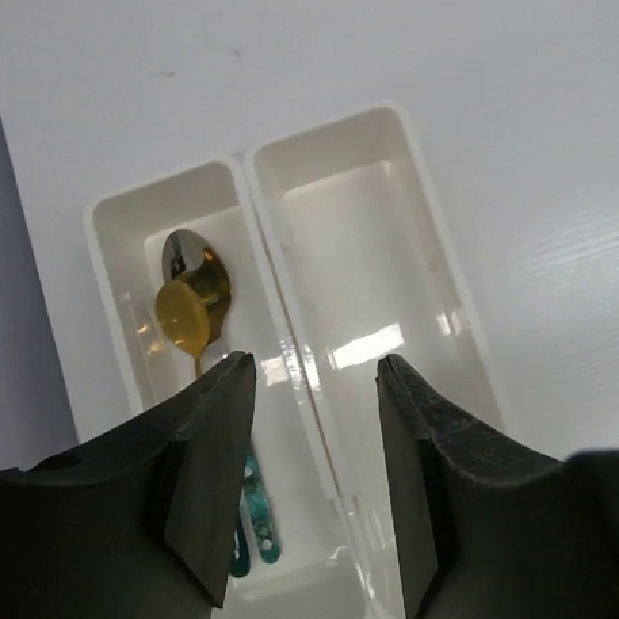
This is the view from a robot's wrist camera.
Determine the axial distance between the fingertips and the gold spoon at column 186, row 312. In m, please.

Something like 0.122 m.

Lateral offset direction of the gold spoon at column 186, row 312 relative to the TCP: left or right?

Left, that's it.

